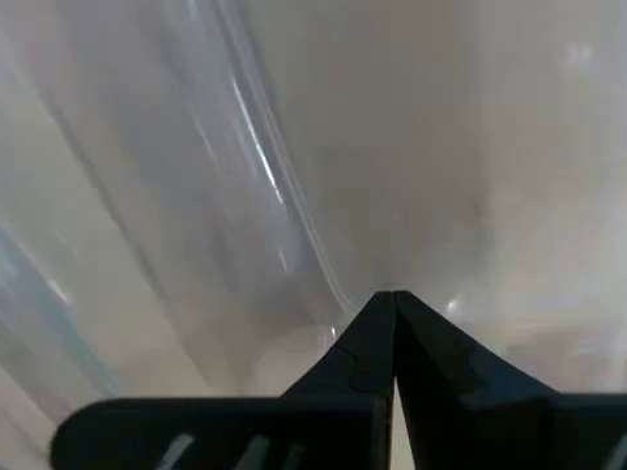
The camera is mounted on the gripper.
1. Depth of the spot at (x=551, y=252) from the viewer? I need it in m.
0.111m.
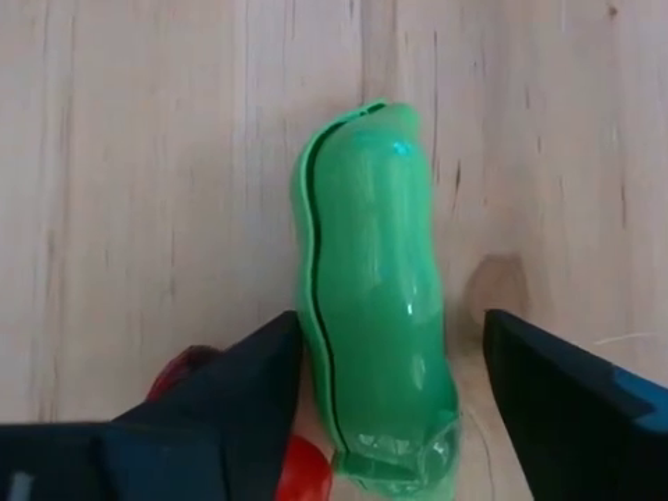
2. Depth of the spot at (x=141, y=117) from the viewer? I need it in m.
0.123m.
